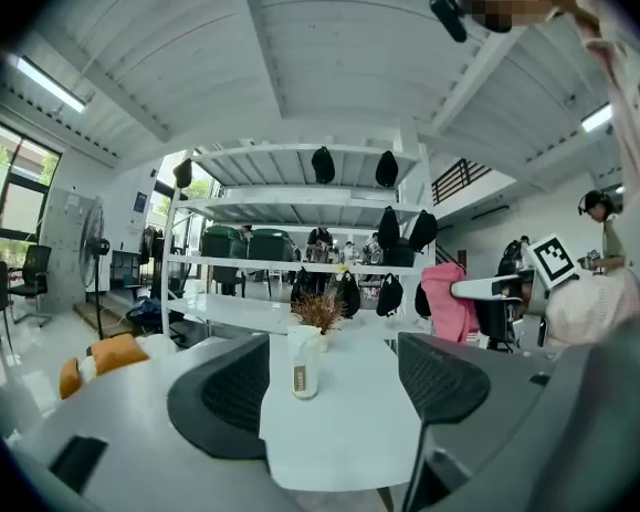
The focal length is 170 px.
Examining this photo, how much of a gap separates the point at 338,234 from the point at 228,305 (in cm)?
447.9

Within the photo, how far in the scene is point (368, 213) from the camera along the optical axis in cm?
121.8

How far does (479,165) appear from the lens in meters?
2.621

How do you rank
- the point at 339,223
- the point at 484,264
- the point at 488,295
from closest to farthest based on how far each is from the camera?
1. the point at 488,295
2. the point at 339,223
3. the point at 484,264

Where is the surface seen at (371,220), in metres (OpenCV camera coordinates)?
(0.449, -0.310, 1.390)

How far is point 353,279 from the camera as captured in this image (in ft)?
3.103

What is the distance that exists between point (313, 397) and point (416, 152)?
212.2 cm

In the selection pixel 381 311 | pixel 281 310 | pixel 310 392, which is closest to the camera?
pixel 310 392

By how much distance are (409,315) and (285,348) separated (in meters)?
1.122

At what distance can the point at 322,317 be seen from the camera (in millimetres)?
613

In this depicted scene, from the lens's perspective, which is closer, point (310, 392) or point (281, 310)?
point (310, 392)

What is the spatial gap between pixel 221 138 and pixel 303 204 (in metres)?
1.840

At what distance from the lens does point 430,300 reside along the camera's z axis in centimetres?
24.3

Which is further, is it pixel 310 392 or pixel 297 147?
pixel 297 147

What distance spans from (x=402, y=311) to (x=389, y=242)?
0.778m

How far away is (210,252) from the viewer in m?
1.128

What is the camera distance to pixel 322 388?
40.7 cm

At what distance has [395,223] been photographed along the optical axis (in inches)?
35.25

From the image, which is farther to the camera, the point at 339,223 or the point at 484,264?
the point at 484,264

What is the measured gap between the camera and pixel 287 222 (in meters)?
1.622

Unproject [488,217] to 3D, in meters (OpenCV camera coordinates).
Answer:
(4.360, -1.038, 3.095)

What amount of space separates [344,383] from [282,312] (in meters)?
0.936

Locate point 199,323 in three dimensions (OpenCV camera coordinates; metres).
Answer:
(-1.361, 0.748, 1.603)
